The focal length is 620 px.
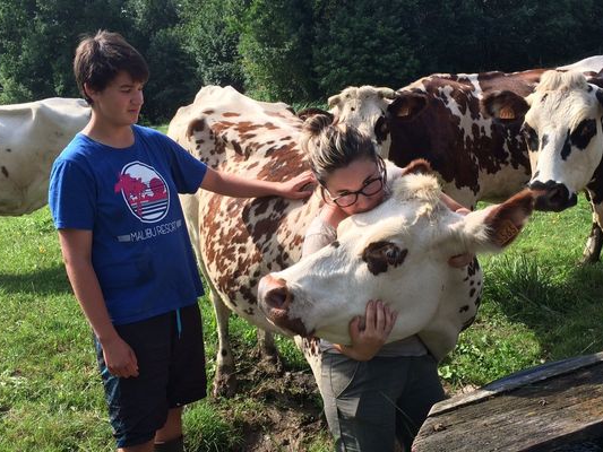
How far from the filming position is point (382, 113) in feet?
17.3

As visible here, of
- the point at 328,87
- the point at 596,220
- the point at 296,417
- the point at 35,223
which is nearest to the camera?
the point at 296,417

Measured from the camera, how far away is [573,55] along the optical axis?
123 feet

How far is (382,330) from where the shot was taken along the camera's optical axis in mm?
2078

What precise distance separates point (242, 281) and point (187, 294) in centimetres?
69

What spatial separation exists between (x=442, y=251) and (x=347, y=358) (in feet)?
1.82

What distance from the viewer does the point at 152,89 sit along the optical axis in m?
46.9

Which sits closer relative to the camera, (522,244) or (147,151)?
(147,151)

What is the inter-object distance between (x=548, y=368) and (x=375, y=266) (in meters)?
0.62

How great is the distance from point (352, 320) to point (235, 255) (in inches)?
60.1

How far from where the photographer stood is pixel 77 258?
235 centimetres

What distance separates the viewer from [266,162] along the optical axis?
3.73 m

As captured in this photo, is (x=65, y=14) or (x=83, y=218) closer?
(x=83, y=218)

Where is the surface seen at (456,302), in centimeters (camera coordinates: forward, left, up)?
(250, -63, -31)

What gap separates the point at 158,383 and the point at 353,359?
901mm

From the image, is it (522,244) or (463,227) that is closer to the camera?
(463,227)

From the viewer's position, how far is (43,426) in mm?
3812

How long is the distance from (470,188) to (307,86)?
3103 centimetres

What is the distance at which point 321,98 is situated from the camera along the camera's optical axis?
33.9 metres

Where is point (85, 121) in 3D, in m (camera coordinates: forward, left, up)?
(8.58, 2.99, 1.45)

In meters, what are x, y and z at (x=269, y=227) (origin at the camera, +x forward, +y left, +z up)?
(3.28, 0.17, -0.01)

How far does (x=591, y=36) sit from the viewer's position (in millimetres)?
37792

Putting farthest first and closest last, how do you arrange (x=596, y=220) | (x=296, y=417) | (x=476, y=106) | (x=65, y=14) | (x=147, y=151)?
(x=65, y=14) → (x=476, y=106) → (x=596, y=220) → (x=296, y=417) → (x=147, y=151)
